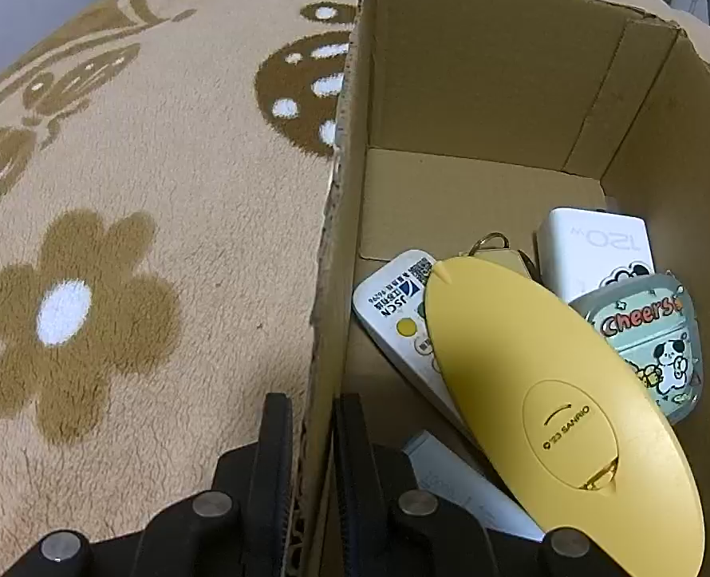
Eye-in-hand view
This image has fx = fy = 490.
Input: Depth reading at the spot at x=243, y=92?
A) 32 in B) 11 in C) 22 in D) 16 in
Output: B
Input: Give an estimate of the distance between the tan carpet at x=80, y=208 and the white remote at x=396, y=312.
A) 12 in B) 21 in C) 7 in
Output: C
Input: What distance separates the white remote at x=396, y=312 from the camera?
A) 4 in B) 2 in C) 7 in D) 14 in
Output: C
